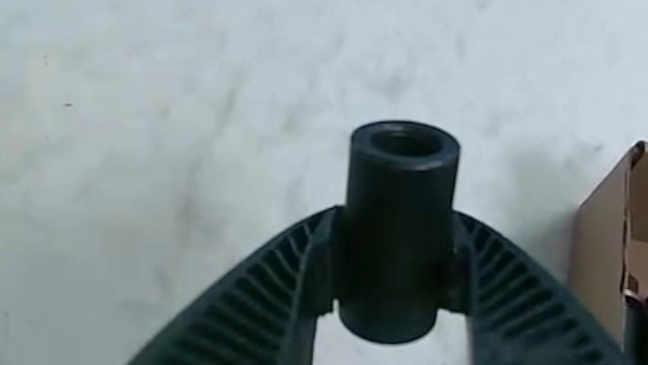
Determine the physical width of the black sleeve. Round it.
approx. 1 in
